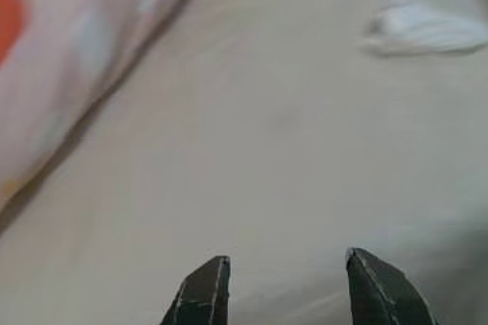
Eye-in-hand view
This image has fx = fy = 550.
Next: overall length of the small white scrap at <409, 27>.
(A) 8.7 cm
(B) 5.2 cm
(C) 1.8 cm
(D) 3.1 cm
(A)
